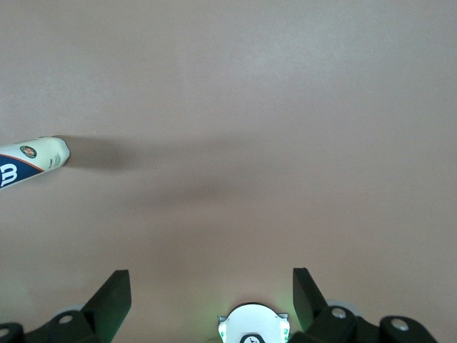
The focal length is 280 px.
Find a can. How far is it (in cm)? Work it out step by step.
Location: (24, 160)
Opposite edges: (24, 141), (36, 175)
Span in the image = sqrt((36 - 24)^2 + (175 - 141)^2) = 36 px
True span: about 6.8 cm
Distance from the camera = focal length * true span / span in the image = 280 * 6.8 / 36 = 52.9 cm
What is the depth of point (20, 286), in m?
0.76
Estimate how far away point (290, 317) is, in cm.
73.0
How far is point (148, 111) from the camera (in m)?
0.60
